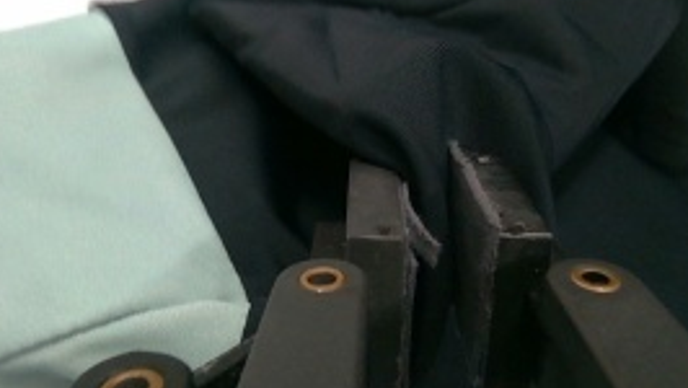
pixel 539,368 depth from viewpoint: 79 millimetres
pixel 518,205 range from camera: 82 millimetres
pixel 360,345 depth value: 63 millimetres
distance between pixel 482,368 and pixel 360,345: 29 millimetres
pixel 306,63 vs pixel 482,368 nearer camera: Pixel 482,368
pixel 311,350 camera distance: 62 millimetres
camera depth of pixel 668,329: 63 millimetres
